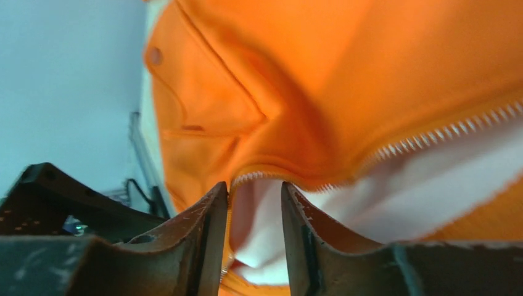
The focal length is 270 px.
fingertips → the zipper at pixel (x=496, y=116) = 11 centimetres
